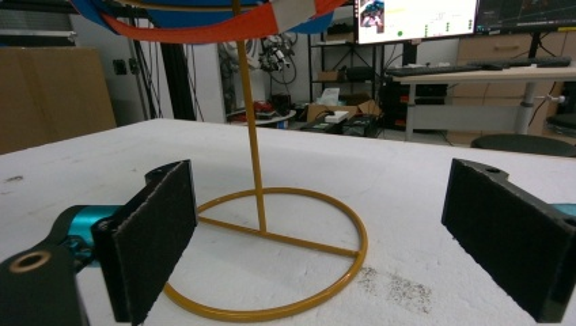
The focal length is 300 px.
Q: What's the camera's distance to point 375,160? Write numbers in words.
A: Three hundred seventy millimetres
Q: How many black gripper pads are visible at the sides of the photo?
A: Two
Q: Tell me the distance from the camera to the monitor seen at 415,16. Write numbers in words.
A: One thousand four hundred twelve millimetres
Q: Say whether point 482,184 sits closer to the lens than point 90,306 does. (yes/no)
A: Yes
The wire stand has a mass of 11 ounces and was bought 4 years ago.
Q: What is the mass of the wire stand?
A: The wire stand has a mass of 11 ounces.
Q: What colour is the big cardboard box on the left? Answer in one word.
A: Brown
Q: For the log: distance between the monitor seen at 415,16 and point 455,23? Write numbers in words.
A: One hundred eighty-five millimetres
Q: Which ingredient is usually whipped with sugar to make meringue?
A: Egg whites
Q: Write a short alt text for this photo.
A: A robot gripper's view of a wire stand with a round base on a white tabletop in a cluttered workspace.
